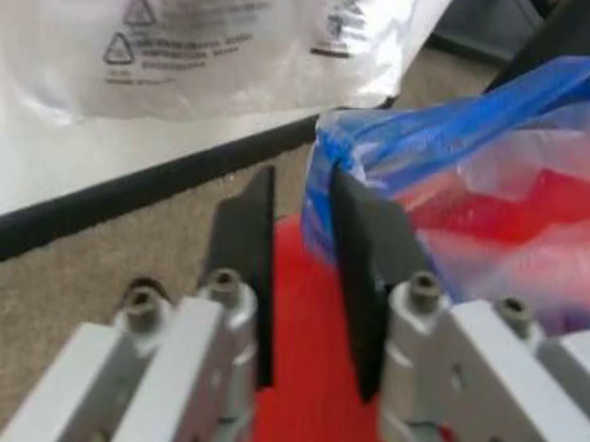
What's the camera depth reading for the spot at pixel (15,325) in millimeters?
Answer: Looks like 372 millimeters.
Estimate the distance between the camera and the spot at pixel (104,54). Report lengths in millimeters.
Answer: Roughly 246 millimeters.
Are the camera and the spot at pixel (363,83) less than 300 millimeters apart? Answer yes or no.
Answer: No.
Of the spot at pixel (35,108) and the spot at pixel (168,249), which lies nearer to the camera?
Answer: Closer: the spot at pixel (35,108)
